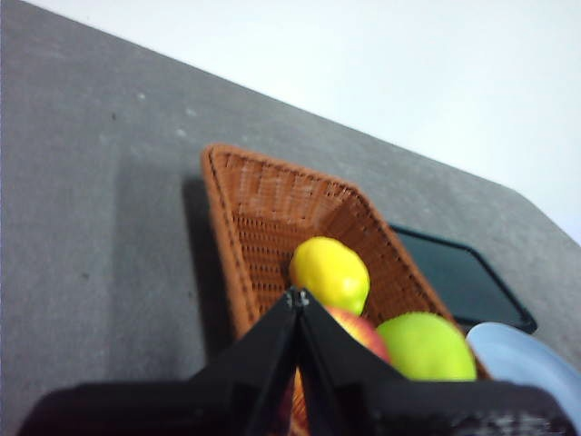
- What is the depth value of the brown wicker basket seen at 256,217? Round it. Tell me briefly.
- Somewhere near 43 centimeters.
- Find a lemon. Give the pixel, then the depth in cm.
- 331,273, 32 centimeters
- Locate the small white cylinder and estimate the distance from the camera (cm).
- I can't answer that: there isn't a small white cylinder in the photo.
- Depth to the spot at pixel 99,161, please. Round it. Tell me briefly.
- It's about 39 centimeters away.
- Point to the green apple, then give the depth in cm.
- 426,348, 27 centimeters
